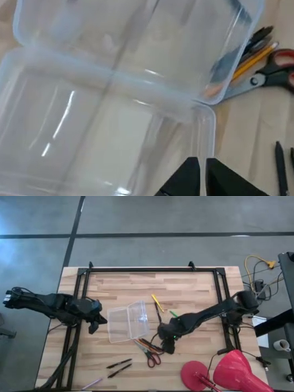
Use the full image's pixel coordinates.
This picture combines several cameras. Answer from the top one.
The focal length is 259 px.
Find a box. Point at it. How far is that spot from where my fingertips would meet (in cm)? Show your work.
Where the fingertips would meet: at (203, 168), depth ≈ 11.0 cm
Box: at (113, 105), depth ≈ 26.3 cm
Ahead = object depth - fingertip depth = 26.3 - 11.0 = 15.3 cm
Right of the fingertips ≈ -7.7 cm
Down from the fingertips ≈ -3.7 cm
Total distance = √(ahead² + right² + down²) = √(15.3² + (-7.7)² + (-3.7)²) = 17.5 cm
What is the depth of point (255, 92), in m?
0.347
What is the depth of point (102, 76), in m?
0.268
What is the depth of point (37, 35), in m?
0.252
